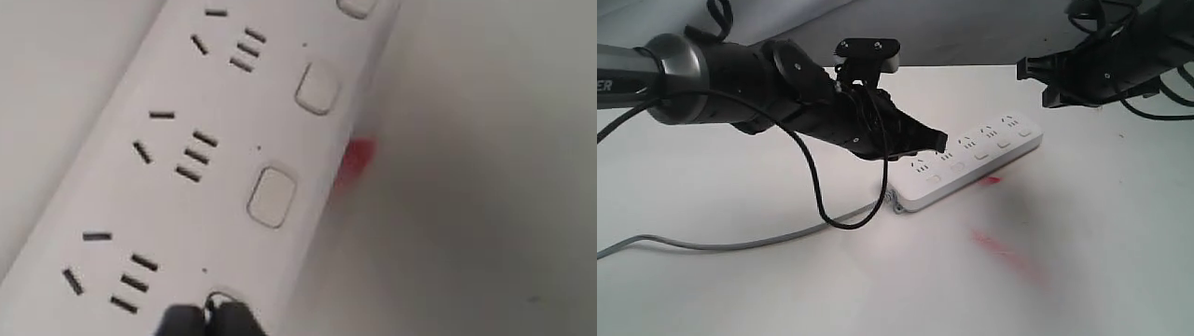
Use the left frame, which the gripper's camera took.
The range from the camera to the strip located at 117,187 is 0.22 metres.
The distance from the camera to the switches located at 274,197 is 0.23 metres.
